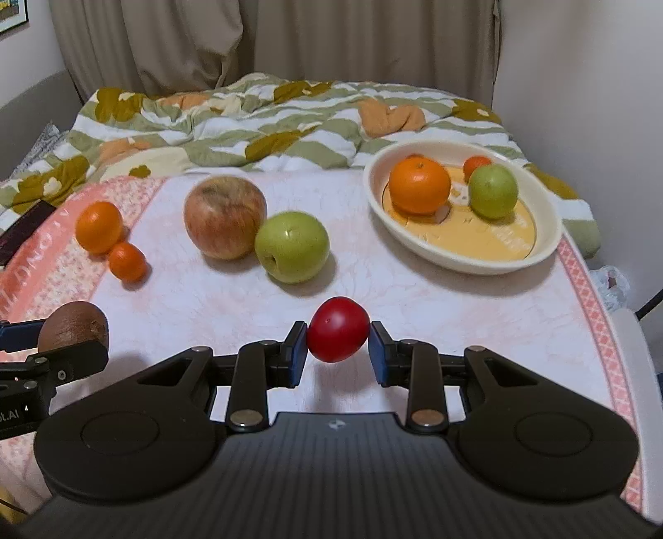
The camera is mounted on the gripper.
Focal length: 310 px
If you read the image row by row starting at the top edge, which of the red cherry tomato located at 339,324 or the green apple located at 291,242 comes up first? The green apple.
Is a small cleared corner of the counter enough for the red cherry tomato located at 339,324 if it's enough for the green apple located at 291,242? Yes.
Which of the red cherry tomato located at 339,324 or the green apple located at 291,242 would throw a shadow covering more area if both stood equally far from a single light? The green apple.
If two balls were rolled at equal speed straight from the camera, one to the red cherry tomato located at 339,324 and one to the green apple located at 291,242, which object would be hit later, the red cherry tomato located at 339,324 or the green apple located at 291,242? The green apple.
If the photo is rotated 180 degrees, on which side of the small orange located at 419,184 does the green apple located at 291,242 appear, left or right? Right.
If a grayscale depth render shows close things white and distant things black, which would be whiter, the green apple located at 291,242 or the red cherry tomato located at 339,324? The red cherry tomato.
